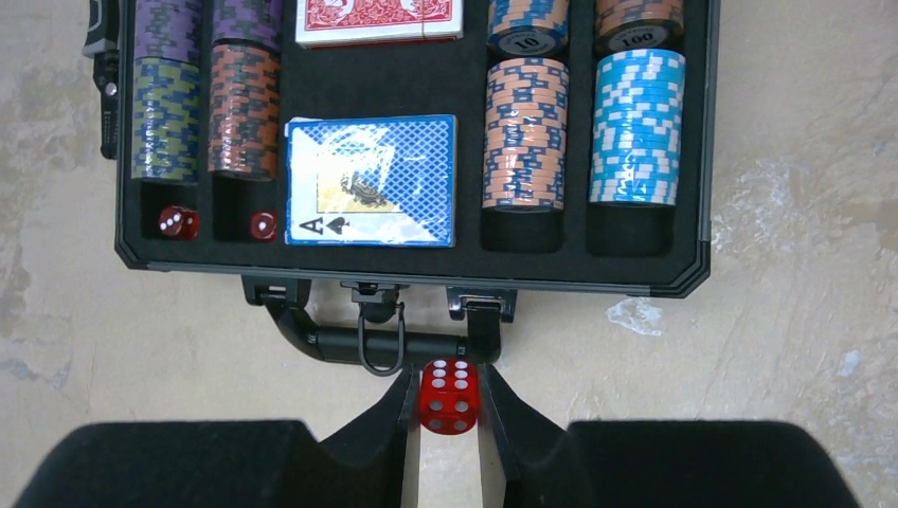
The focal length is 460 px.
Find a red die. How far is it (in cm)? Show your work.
Location: (450, 396)
Endpoints: (449, 359), (449, 434)
Span in pixels = 434 - 359 = 75 px
Actual span ≈ 2.1 cm
Distance = focal length · actual span / span in pixels = 460 · 2.1 / 75 = 12.9 cm
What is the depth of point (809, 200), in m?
0.250
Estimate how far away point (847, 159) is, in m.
0.246
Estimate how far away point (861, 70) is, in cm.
24.4
